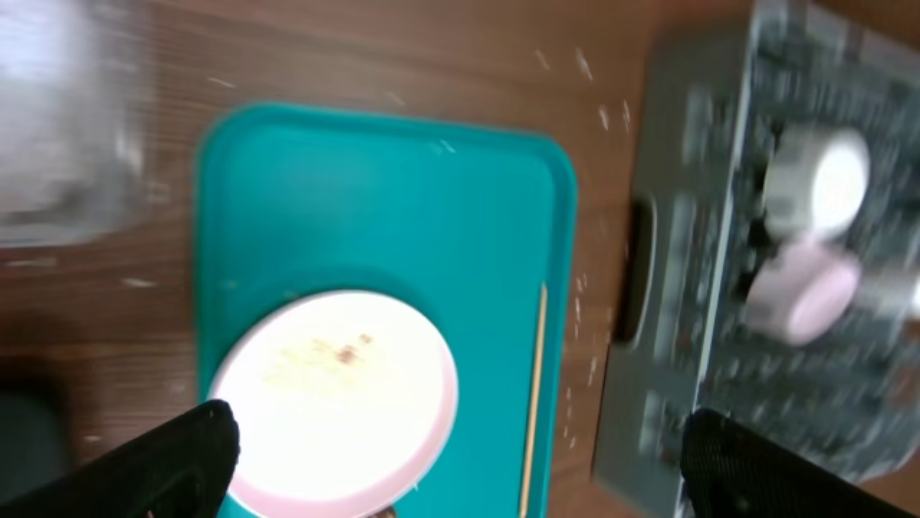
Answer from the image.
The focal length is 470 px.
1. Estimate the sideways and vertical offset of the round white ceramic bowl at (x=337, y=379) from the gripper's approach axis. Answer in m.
0.097 to the left and 0.171 down
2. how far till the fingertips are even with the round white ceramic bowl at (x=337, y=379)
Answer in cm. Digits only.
21.5
